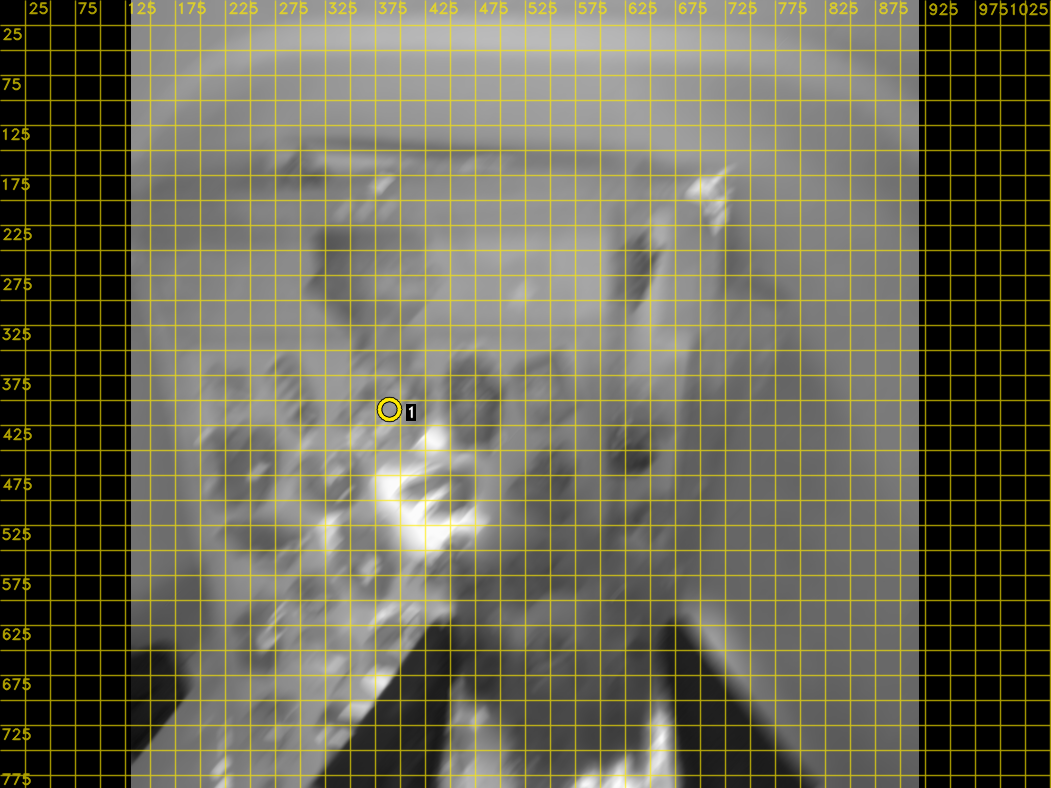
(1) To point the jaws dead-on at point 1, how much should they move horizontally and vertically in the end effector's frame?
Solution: Left 0.037m and up 0.041m
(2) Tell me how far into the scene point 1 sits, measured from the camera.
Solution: Approx. 0.097m
